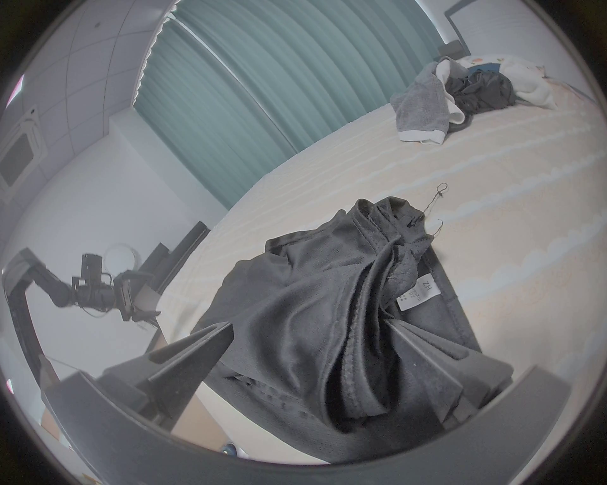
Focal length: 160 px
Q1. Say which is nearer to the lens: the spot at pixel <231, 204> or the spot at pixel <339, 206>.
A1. Going with the spot at pixel <339, 206>.

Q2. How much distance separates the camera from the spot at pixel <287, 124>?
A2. The spot at pixel <287, 124> sits about 140 cm away.

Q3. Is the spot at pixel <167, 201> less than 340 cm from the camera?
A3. Yes.

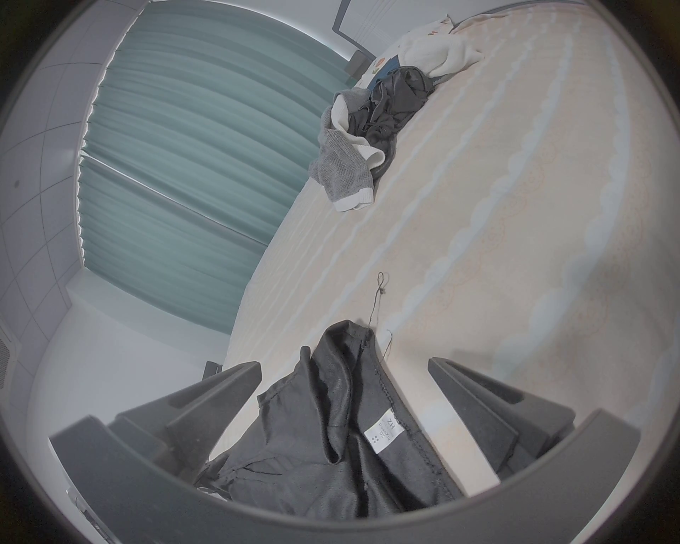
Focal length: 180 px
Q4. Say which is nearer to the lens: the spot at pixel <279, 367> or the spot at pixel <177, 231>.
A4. Going with the spot at pixel <279, 367>.

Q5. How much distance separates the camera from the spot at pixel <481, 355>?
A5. The spot at pixel <481, 355> sits about 8 cm away.

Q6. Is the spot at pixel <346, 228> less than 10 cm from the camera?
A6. No.

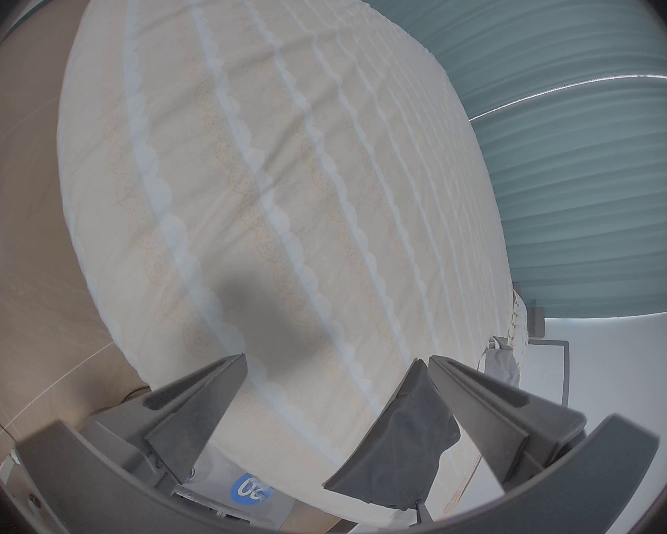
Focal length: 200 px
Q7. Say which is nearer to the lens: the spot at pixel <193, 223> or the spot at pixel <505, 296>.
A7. Going with the spot at pixel <193, 223>.

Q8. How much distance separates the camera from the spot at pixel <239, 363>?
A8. The spot at pixel <239, 363> sits about 8 cm away.

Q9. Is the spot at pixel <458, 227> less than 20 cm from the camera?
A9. No.

